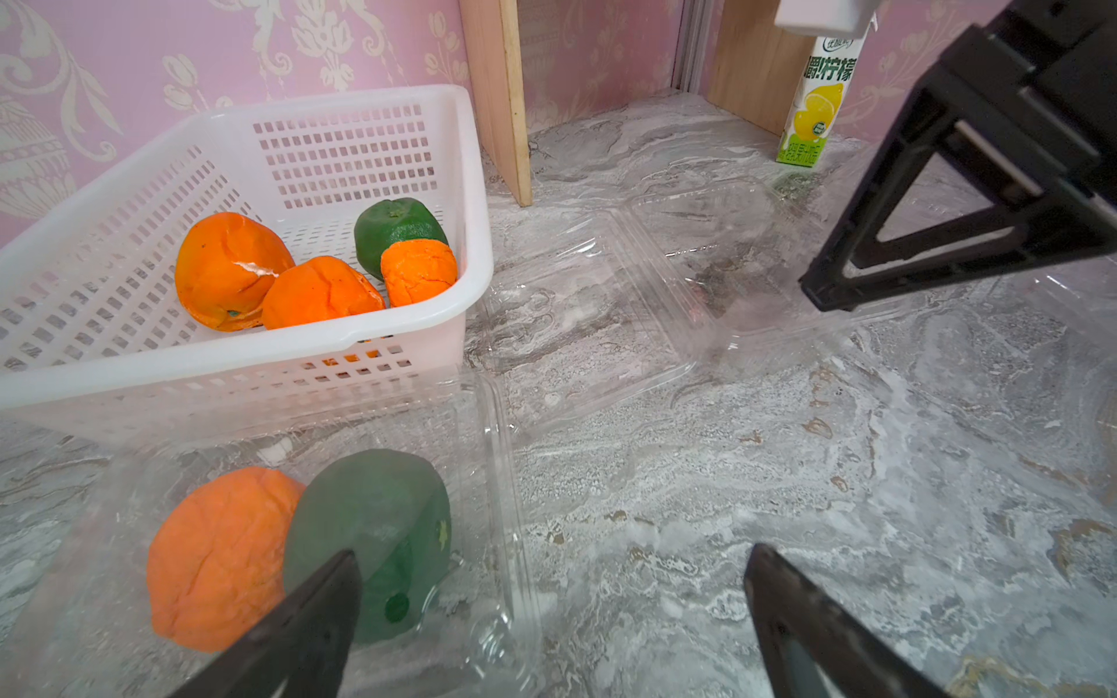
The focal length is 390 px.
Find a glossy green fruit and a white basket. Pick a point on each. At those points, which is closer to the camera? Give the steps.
Glossy green fruit: pixel (396, 226), depth ≈ 30.8 cm
White basket: pixel (242, 356), depth ≈ 15.6 cm
Compare the depths: 15.6 < 30.8
Answer: white basket
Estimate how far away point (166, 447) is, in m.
0.251
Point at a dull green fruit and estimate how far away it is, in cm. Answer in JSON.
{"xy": [374, 532], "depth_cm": 15.2}
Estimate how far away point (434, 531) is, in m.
0.167
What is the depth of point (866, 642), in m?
0.065
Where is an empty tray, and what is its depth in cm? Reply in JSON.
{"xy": [591, 313], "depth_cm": 32.2}
